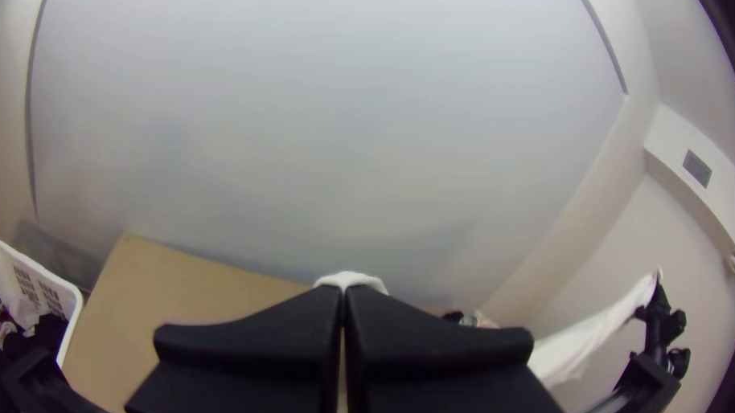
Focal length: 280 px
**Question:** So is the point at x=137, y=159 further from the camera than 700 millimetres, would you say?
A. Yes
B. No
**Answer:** B

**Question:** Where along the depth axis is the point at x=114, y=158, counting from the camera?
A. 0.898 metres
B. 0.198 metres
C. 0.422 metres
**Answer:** C

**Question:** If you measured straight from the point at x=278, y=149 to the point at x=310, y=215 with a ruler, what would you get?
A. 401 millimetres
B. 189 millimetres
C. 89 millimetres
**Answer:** B

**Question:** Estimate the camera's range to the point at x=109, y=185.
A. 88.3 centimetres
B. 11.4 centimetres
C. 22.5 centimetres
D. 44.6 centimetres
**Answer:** D

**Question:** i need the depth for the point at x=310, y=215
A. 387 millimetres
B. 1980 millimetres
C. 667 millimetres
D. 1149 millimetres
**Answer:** C

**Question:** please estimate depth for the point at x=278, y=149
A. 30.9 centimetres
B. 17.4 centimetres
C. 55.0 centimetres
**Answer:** C

